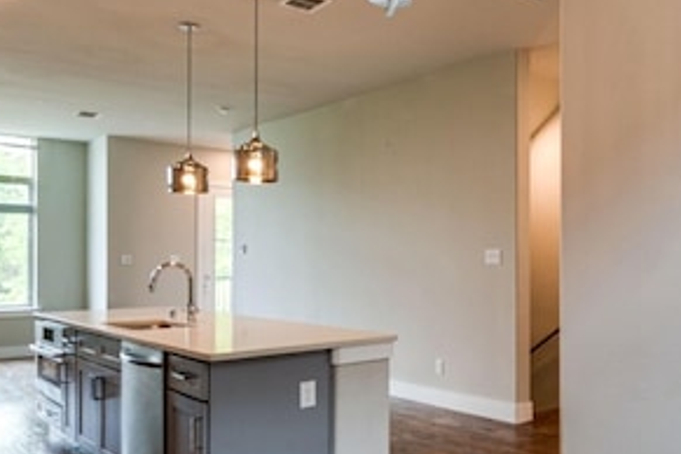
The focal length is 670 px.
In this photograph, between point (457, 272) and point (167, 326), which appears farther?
point (457, 272)

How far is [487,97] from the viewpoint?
5.28 metres

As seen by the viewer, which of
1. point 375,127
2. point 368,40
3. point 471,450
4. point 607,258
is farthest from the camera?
point 375,127

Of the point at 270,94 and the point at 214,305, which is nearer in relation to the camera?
the point at 270,94

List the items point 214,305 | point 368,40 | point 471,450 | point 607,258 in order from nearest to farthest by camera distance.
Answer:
point 607,258 → point 471,450 → point 368,40 → point 214,305

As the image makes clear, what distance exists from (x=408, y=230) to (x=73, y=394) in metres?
2.82

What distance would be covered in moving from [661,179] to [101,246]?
27.7 ft

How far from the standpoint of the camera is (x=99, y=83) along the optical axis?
6813mm

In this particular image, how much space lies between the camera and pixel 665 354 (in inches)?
81.0

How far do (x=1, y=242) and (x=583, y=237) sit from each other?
8864 millimetres

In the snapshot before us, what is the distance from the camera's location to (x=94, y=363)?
4318 millimetres

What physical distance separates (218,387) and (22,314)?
748 cm

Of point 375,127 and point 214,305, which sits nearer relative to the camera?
point 375,127

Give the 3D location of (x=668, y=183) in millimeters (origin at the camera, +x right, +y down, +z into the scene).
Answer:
(1091, -148, 2078)

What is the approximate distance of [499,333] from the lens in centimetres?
504

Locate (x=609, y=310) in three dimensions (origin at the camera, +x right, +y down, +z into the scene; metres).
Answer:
(0.97, 0.30, 2.26)

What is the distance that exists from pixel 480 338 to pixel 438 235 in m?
0.98

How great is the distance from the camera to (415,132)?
19.8 feet

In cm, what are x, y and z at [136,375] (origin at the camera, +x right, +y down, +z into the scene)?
(-98, 76, 369)

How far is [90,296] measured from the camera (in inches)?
391

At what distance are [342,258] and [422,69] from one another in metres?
2.10

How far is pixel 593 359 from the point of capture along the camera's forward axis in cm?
232

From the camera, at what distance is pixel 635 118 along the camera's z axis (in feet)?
7.23
